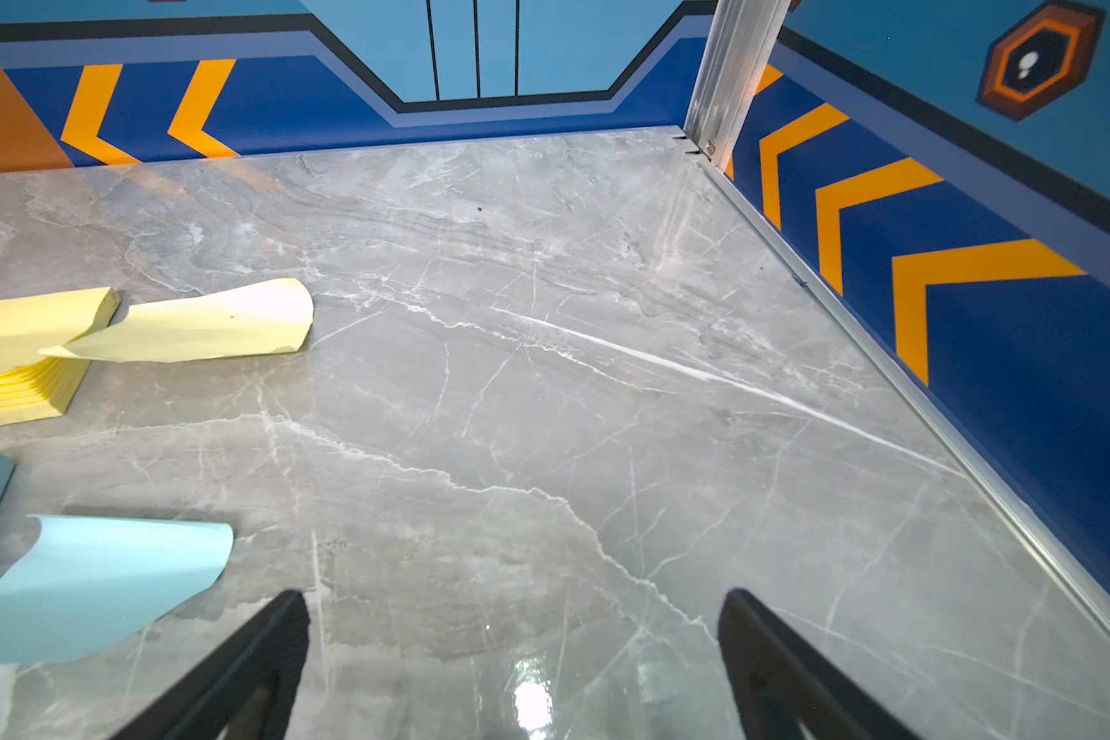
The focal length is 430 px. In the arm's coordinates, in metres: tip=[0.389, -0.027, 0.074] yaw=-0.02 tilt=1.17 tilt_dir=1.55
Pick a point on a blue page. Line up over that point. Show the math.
Blue page: pixel (86, 583)
Spot straight below the gripper: (513, 662)
Offset right in the picture: about -0.155 m
Offset up in the picture: about 0.020 m
Picture right, in the arm's axes = (cos(yaw), sin(yaw)) = (cos(-0.02), sin(-0.02)) = (1.000, -0.020)
Picture up, in the arm's axes = (-sin(yaw), cos(yaw)) = (0.020, 1.000)
Move = offset right * picture right + offset up * picture up = -0.155 * (1.000, -0.020) + 0.020 * (0.020, 1.000) = (-0.155, 0.023) m
Goal = tip + move = (0.389, -0.027) + (-0.155, 0.023) = (0.234, -0.004) m
Distance to move = sqrt((-0.155)^2 + 0.023^2) = 0.157 m
Lined up already (within 0.02 m)? 0.157 >= 0.02, so no
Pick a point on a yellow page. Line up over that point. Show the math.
Yellow page: pixel (202, 327)
Spot straight below the gripper: (513, 662)
Offset right in the picture: about -0.170 m
Offset up in the picture: about 0.140 m
Picture right, in the arm's axes = (cos(yaw), sin(yaw)) = (cos(-0.02), sin(-0.02)) = (1.000, -0.020)
Picture up, in the arm's axes = (-sin(yaw), cos(yaw)) = (0.020, 1.000)
Move = offset right * picture right + offset up * picture up = -0.170 * (1.000, -0.020) + 0.140 * (0.020, 1.000) = (-0.167, 0.143) m
Goal = tip + move = (0.389, -0.027) + (-0.167, 0.143) = (0.222, 0.116) m
Distance to move = sqrt((-0.167)^2 + 0.143^2) = 0.220 m
Lined up already (within 0.02 m)? 0.220 >= 0.02, so no
